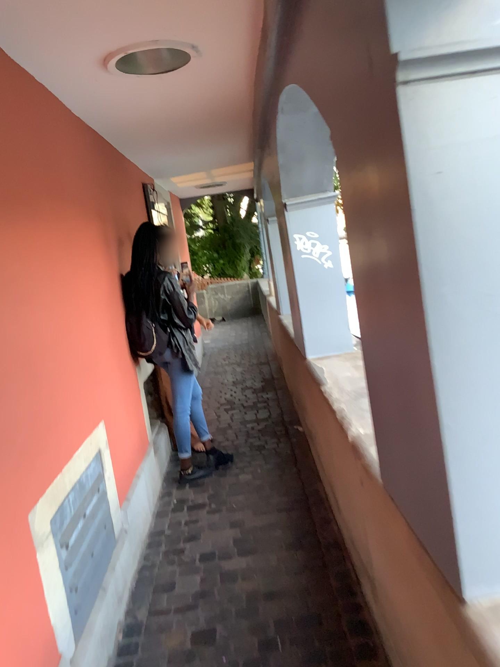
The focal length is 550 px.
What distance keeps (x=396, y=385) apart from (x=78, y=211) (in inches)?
71.1

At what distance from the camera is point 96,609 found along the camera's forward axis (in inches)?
79.1

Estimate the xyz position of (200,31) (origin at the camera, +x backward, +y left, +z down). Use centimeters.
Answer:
(-200, 17, -107)

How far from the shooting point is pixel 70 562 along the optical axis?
6.08 ft

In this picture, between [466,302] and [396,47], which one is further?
[466,302]

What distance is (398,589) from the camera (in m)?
1.52

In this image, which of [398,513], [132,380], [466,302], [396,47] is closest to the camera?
[396,47]

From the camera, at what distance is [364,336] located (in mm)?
1420

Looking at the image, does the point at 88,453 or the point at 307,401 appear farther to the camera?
the point at 307,401

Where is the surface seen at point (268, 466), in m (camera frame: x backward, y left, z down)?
(-3.64, -0.13, 0.92)

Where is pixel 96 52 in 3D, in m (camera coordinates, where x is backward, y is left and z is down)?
(-2.02, 0.56, -1.00)

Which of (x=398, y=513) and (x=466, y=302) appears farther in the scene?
(x=398, y=513)

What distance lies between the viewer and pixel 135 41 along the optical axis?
198 centimetres

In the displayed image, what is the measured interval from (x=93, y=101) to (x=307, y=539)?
7.54 feet

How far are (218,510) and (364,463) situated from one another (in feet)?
4.77

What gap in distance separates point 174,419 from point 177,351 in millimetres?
445

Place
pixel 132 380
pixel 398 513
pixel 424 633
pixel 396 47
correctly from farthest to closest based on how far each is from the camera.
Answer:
1. pixel 132 380
2. pixel 398 513
3. pixel 424 633
4. pixel 396 47

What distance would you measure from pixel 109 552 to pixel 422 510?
60.5 inches

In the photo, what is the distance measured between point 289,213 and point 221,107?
2.21 feet

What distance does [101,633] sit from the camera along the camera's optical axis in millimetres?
2033

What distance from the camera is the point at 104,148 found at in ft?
10.9

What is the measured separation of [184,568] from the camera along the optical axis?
257 centimetres

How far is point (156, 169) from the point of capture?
4.64 meters
